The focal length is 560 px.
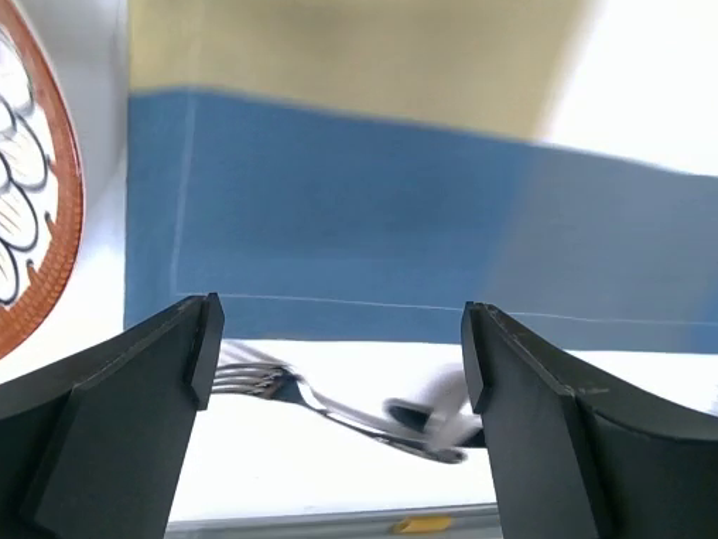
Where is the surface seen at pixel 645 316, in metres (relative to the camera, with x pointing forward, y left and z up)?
(0.303, -0.157, -0.025)

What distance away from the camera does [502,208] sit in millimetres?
240

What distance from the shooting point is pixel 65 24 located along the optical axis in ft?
0.547

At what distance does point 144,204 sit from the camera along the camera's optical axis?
208 millimetres

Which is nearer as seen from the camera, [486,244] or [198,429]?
[486,244]

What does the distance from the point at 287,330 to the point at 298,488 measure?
138 mm

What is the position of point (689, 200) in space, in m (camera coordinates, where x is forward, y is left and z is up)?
(0.257, -0.155, 0.032)

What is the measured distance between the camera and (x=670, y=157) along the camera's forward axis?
0.784ft

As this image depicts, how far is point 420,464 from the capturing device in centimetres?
35.6

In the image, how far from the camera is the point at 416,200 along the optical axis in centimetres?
23.0

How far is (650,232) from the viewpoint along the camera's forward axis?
26.5 cm

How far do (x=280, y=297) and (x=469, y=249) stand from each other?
0.288ft

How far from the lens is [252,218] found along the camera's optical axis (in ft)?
0.724

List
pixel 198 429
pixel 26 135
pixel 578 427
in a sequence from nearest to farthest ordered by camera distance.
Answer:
pixel 578 427 → pixel 26 135 → pixel 198 429

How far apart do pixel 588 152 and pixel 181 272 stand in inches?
6.96

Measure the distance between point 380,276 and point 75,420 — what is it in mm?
178

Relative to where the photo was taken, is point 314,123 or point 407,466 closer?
point 314,123

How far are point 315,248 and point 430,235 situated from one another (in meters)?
0.050

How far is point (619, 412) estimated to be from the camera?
76 mm

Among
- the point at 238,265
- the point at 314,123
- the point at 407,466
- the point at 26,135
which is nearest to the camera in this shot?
the point at 26,135

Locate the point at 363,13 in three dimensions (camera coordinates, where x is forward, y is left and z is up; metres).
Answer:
(0.179, -0.002, 0.084)

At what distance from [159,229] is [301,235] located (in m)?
0.056
